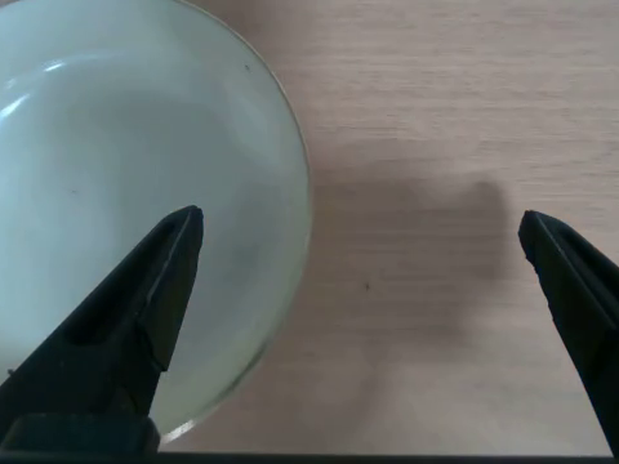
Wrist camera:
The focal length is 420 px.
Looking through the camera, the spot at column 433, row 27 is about 0.154 m away.
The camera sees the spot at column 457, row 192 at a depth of 0.142 m.
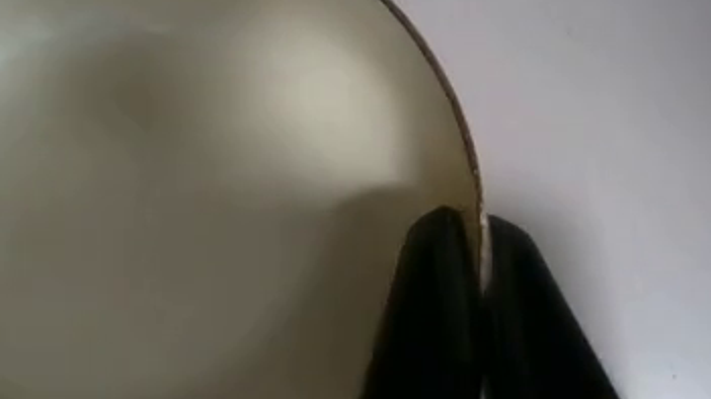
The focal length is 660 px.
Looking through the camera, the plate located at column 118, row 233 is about 0.152 m away.
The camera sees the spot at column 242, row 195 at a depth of 0.150 m.
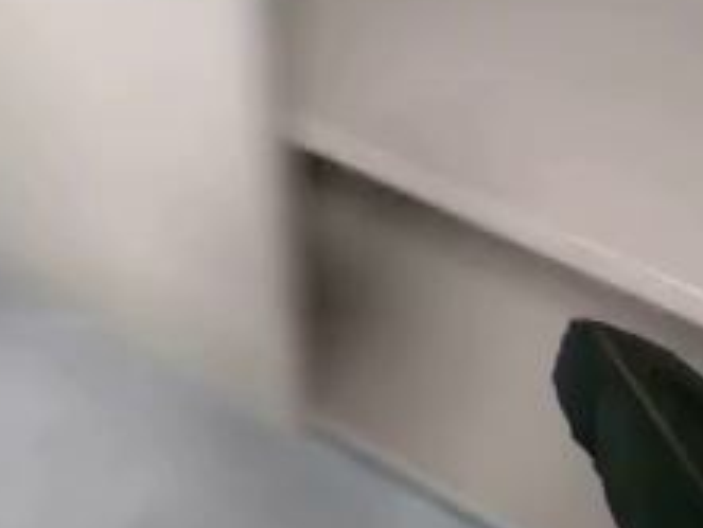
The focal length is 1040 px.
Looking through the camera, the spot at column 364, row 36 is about 0.479 m away.
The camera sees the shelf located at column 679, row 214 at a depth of 0.430 m.
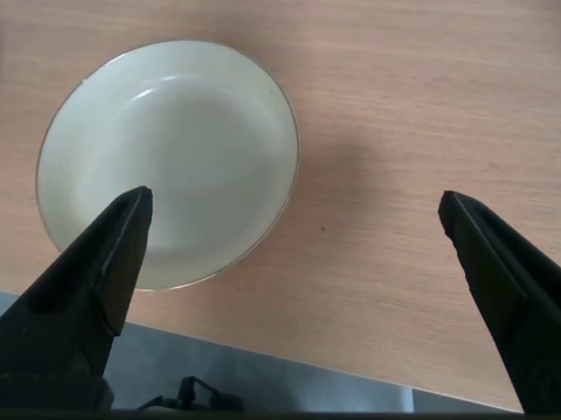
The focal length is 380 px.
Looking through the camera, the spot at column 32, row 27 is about 0.254 m away.
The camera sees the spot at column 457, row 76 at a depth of 0.206 m.
